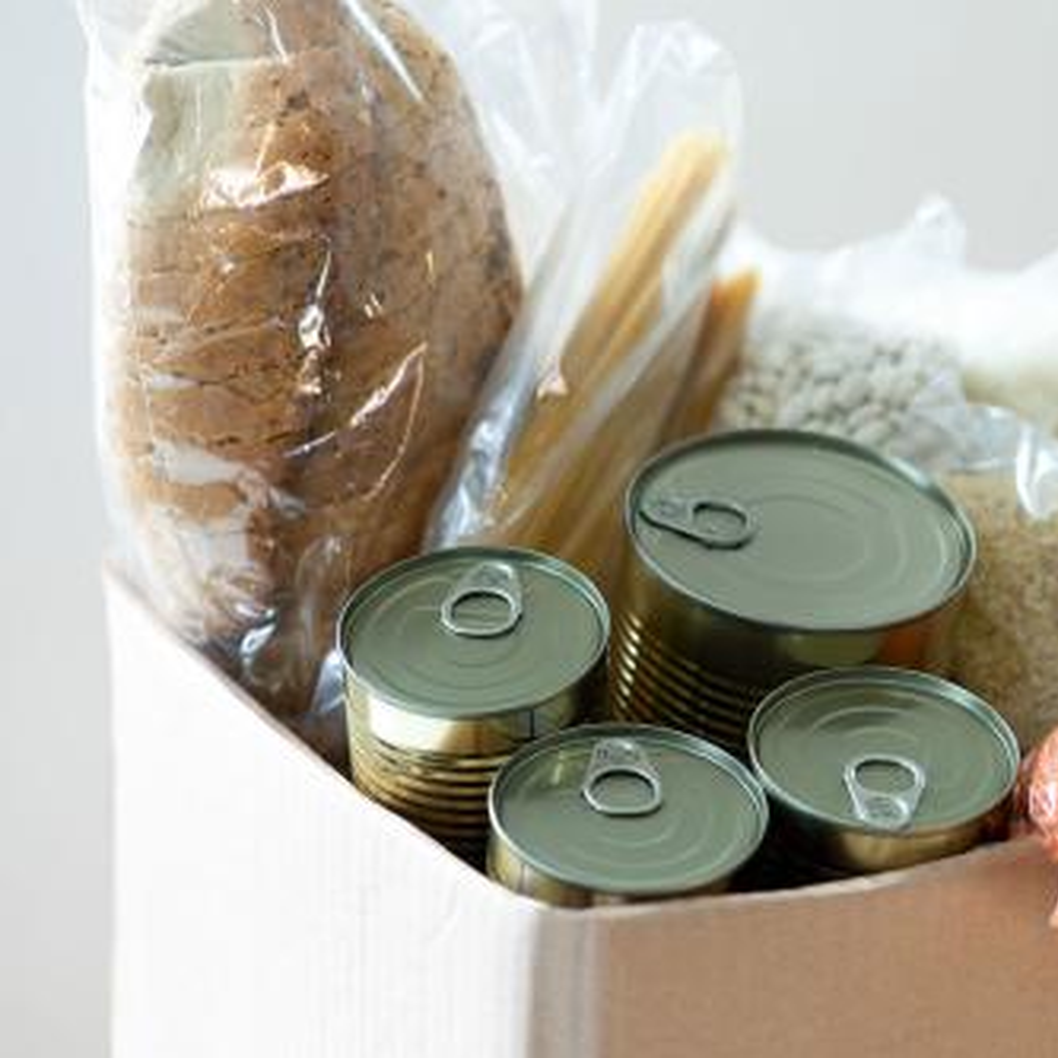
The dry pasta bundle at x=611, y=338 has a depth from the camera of 113.5 centimetres.
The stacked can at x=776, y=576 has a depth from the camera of 105.5 centimetres.
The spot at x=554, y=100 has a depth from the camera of 114.3 centimetres.
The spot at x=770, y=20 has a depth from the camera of 145.2 centimetres.
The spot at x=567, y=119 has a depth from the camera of 114.8 centimetres.
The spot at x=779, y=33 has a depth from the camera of 145.8 centimetres.
